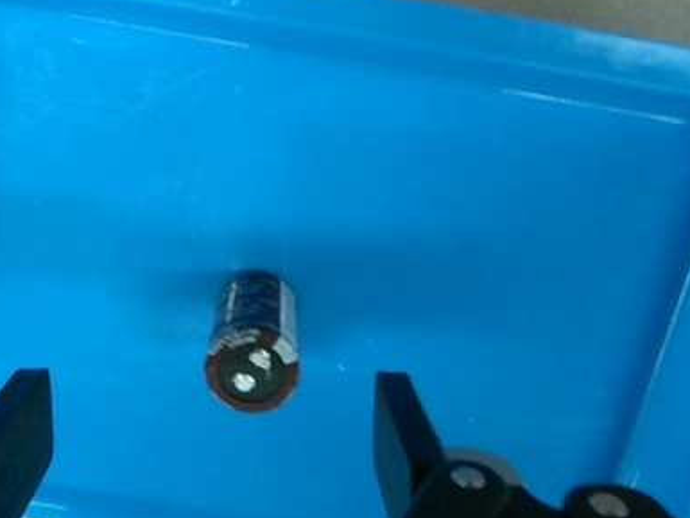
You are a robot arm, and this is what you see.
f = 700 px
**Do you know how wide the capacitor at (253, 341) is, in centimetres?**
2.6 cm.

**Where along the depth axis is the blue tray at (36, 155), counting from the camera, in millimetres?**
248 mm.

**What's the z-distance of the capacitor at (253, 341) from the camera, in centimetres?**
21.1 cm.

